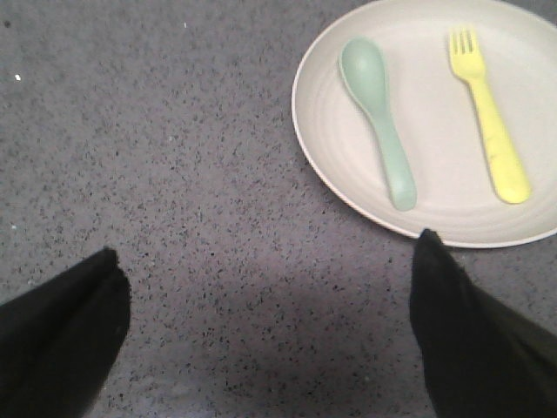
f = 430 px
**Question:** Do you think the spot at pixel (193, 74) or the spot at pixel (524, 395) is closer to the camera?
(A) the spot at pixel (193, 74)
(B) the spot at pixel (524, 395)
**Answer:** (B) the spot at pixel (524, 395)

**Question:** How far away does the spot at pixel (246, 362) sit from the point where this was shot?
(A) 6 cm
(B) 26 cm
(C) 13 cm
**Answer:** (B) 26 cm

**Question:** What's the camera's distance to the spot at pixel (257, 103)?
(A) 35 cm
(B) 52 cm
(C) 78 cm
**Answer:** (A) 35 cm

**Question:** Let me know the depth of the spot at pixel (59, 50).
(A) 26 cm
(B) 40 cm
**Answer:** (B) 40 cm

